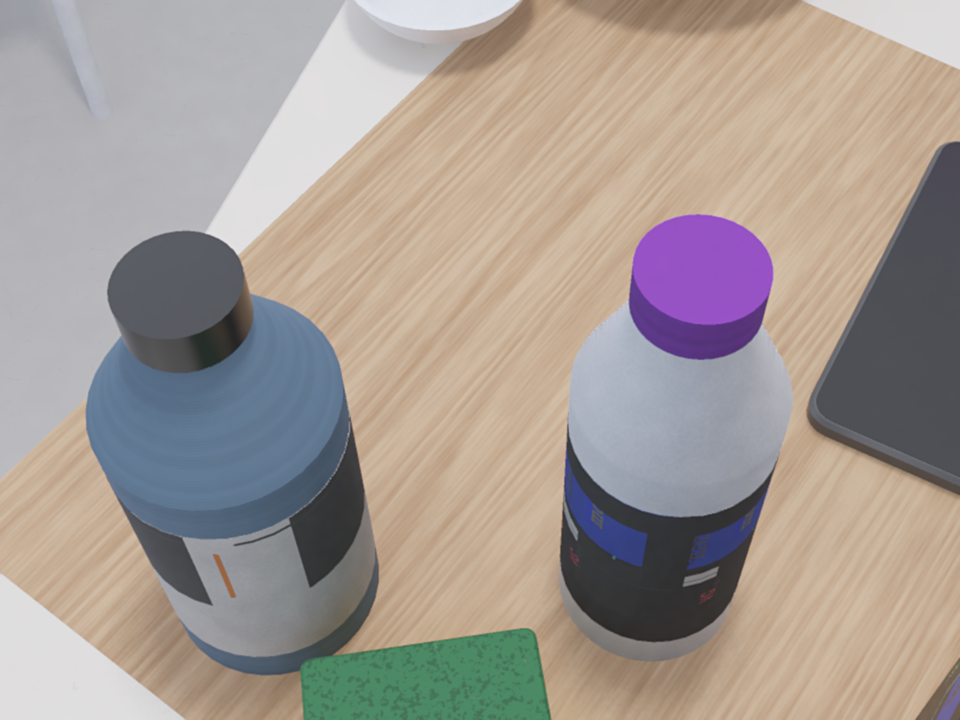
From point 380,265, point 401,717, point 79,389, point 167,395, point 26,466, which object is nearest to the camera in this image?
point 167,395

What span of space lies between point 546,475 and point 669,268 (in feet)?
0.530

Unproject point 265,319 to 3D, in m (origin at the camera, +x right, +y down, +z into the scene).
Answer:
(-0.050, -0.010, 0.316)

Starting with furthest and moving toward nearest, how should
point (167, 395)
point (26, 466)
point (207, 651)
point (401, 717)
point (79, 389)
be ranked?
point (79, 389), point (26, 466), point (207, 651), point (401, 717), point (167, 395)

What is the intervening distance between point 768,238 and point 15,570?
0.283m

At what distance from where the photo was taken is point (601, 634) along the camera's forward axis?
0.396m

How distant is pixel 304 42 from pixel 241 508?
1677mm

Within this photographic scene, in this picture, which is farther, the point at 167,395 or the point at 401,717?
the point at 401,717

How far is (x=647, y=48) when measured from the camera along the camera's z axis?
1.797 ft

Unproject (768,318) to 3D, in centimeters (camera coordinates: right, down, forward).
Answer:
(10.1, -1.5, 47.0)

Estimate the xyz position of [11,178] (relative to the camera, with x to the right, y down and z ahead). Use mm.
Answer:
(-620, -240, 1776)

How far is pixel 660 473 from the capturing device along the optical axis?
31.0 cm

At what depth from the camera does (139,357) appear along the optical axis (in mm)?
297

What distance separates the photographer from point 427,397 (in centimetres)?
45.5

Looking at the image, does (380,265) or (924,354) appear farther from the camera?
(380,265)

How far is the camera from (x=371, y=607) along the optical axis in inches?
16.20

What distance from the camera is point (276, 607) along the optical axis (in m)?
0.363

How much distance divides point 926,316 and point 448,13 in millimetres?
231

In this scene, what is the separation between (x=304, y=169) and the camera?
0.515 metres

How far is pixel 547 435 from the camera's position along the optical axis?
0.445m

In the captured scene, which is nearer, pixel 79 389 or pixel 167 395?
pixel 167 395

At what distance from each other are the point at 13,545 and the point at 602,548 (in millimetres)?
196
